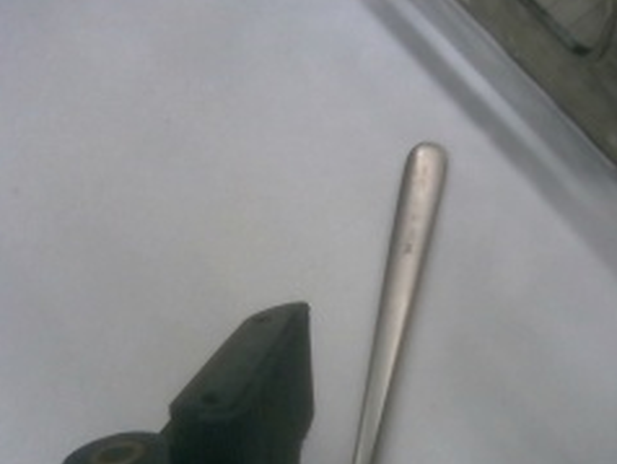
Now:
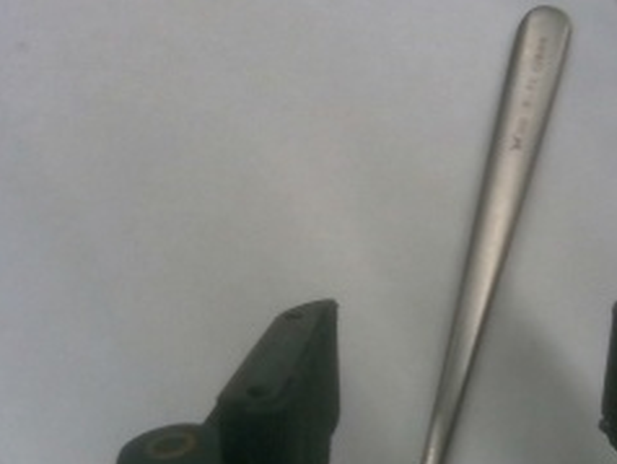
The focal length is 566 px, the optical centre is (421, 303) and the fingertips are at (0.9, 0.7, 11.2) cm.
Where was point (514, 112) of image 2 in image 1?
[406, 224]
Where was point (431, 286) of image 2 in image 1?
[346, 363]
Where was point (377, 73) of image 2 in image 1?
[299, 199]
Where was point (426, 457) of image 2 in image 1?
out of view
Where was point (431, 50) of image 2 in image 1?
[340, 179]
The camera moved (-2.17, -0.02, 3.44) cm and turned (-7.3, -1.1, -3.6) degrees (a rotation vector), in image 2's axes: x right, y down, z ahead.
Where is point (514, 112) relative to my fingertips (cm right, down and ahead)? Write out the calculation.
Same point in image 1: (406, 224)
Lens distortion: small
Without the rotation = (406, 224) rotated by (7.3, 1.1, 3.6) degrees = (424, 148)
Parallax in x = 424 - 514 = -90 px
Pixels from centre = 424 - 421 = 3 px
Depth = (focal length * move right - pixels from centre * move ahead) / parallax = (566 * (-2.17) - 3 * 3.44) / (-90) = (-1228.22 - 10.32) / (-90) = -1238.54 / (-90) = 13.8 cm
Right of the camera = (x - centre x) * depth / focal length = (514 - 421) * 13.8 / 566 = 2.3 cm
Down from the camera = (y - centre y) * depth / focal length = (112 - 303) * 13.8 / 566 = -4.7 cm
From the fingertips = (right, down, depth) - fingertips = (2.3, -4.7, 13.8) - (0.9, 0.7, 11.2) = (1.4, -5.4, 2.6) cm
Would closing now pinch that exact spot? no
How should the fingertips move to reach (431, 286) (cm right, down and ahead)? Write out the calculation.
Same point in image 1: (346, 363)
Lens distortion: small
Without the rotation = (346, 363) rotated by (7.3, 1.1, 3.6) degrees = (356, 286)
Parallax in x = 356 - 431 = -75 px
Pixels from centre = 356 - 421 = -65 px
Depth = (focal length * move right - pixels from centre * move ahead) / parallax = (566 * (-2.17) - (-65) * 3.44) / (-75) = (-1228.22 - (-223.6)) / (-75) = -1004.62 / (-75) = 13.4 cm
Right of the camera = (x - centre x) * depth / focal length = (431 - 421) * 13.4 / 566 = 0.2 cm
Down from the camera = (y - centre y) * depth / focal length = (286 - 303) * 13.4 / 566 = -0.4 cm
From the fingertips = (right, down, depth) - fingertips = (0.2, -0.4, 13.4) - (0.9, 0.7, 11.2) = (-0.7, -1.1, 2.2) cm
Would closing now pinch that exact spot? no
